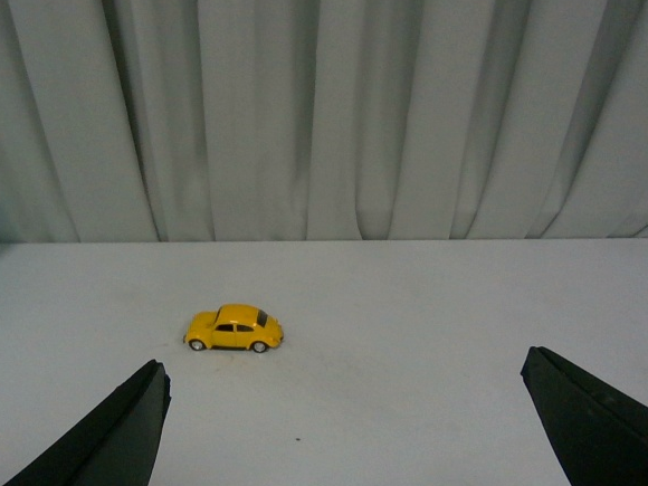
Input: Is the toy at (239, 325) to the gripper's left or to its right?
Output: left
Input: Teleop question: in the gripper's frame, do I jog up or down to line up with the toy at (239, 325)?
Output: down
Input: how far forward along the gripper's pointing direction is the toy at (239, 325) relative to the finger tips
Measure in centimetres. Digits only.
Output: 29.5
